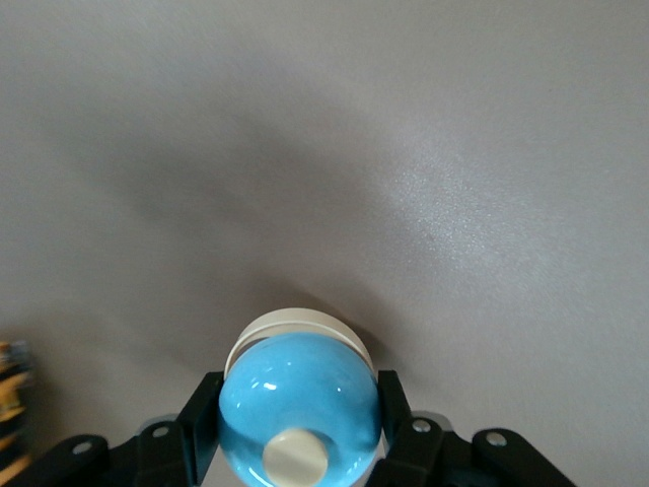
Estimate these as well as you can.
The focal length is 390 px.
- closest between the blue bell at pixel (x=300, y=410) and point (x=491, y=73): The blue bell at pixel (x=300, y=410).
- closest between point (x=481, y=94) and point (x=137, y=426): Point (x=481, y=94).
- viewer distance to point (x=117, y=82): 6 inches.
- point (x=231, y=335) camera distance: 7 inches.
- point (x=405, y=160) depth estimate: 6 inches.
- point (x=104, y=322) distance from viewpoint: 7 inches.
